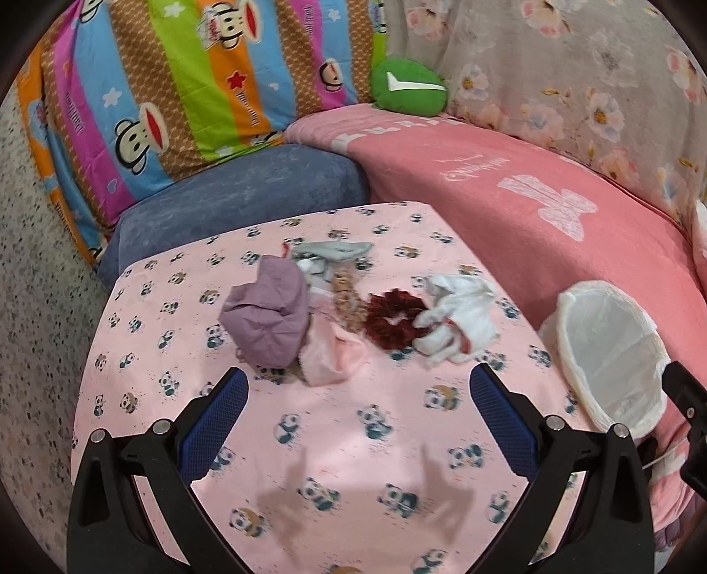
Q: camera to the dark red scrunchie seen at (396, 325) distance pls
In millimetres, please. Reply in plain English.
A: Along the camera's viewing axis, the dark red scrunchie seen at (396, 325) is 286 millimetres out.
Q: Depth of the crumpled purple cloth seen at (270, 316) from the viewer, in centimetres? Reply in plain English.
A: The crumpled purple cloth seen at (270, 316) lies at roughly 23.0 centimetres from the camera.
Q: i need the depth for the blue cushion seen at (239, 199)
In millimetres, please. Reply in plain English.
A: Relative to the camera, the blue cushion seen at (239, 199) sits at a depth of 588 millimetres.
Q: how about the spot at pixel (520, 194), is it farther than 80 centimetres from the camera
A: no
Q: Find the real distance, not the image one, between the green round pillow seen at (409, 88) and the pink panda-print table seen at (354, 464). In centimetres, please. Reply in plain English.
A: The real-world distance between the green round pillow seen at (409, 88) and the pink panda-print table seen at (354, 464) is approximately 127.6 centimetres.
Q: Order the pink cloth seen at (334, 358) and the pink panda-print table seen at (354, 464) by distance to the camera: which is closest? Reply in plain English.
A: Between the pink cloth seen at (334, 358) and the pink panda-print table seen at (354, 464), the one that comes first in depth is the pink panda-print table.
